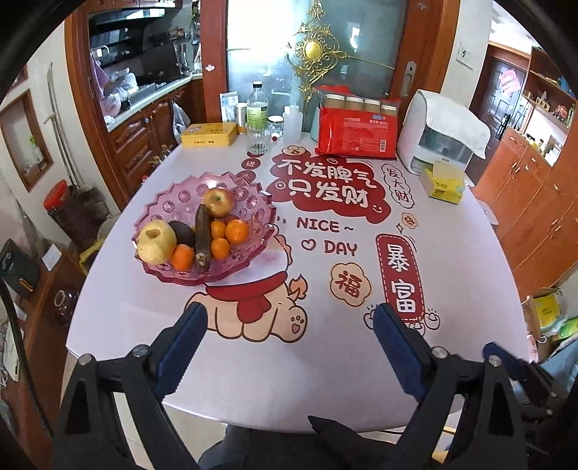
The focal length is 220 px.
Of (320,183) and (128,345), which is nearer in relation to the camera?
(128,345)

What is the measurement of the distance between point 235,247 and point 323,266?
168 mm

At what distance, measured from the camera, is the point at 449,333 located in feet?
1.094

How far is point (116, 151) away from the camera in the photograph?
100.0 centimetres

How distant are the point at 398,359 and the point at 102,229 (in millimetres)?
1682

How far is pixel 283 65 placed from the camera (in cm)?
59.4

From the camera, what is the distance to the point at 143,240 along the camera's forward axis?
0.290 meters

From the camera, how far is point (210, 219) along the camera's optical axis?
15.55 inches

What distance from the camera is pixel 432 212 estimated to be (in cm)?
54.4

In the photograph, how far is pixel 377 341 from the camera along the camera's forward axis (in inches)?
13.01

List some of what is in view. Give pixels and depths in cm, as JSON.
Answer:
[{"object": "yellow apple", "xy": [156, 242], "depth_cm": 29.3}, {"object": "dark avocado", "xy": [182, 231], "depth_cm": 36.9}, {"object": "dark elongated fruit", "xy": [202, 238], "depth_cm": 37.6}, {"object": "red-yellow apple", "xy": [218, 202], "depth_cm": 41.1}]

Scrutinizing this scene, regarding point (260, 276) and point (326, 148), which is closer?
point (260, 276)

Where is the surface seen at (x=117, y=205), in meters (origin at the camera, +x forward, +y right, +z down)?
(1.148, -1.141, -0.265)

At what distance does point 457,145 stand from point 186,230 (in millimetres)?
827

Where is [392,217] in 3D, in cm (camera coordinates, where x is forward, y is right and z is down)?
(51.5, 26.4, -7.1)

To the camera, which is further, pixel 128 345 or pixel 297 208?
pixel 297 208

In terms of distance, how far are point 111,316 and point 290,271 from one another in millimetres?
367

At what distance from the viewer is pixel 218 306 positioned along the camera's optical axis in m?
0.352
